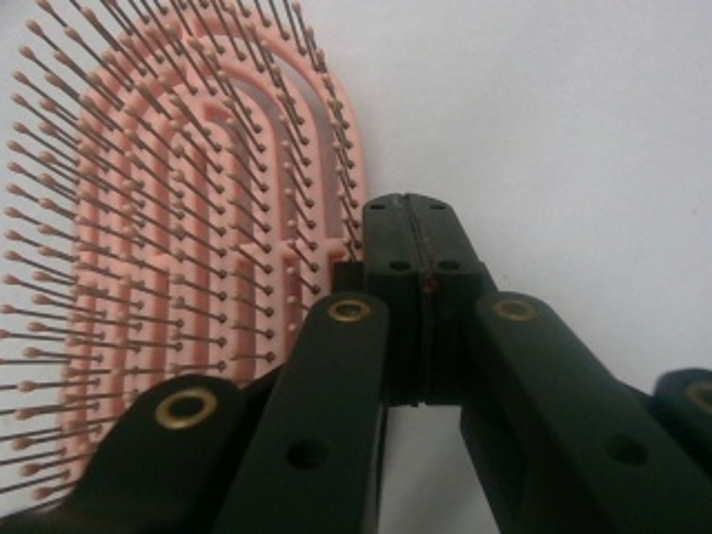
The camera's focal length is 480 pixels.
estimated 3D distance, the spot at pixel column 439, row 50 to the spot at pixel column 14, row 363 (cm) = 13.1
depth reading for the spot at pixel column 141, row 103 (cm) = 12.0
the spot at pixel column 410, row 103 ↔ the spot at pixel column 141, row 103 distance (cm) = 6.7
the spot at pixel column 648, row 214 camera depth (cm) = 10.9
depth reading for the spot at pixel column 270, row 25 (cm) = 12.0
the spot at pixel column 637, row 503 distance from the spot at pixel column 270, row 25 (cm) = 12.2
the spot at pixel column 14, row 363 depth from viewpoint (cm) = 11.6
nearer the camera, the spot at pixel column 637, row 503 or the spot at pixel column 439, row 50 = spot at pixel column 637, row 503
